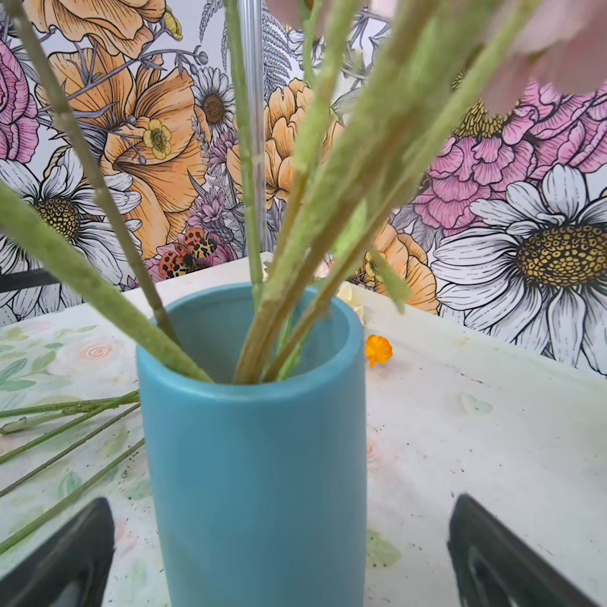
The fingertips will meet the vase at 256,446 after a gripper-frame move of 0.5cm to the left, 2.5cm up and 0.0cm back.
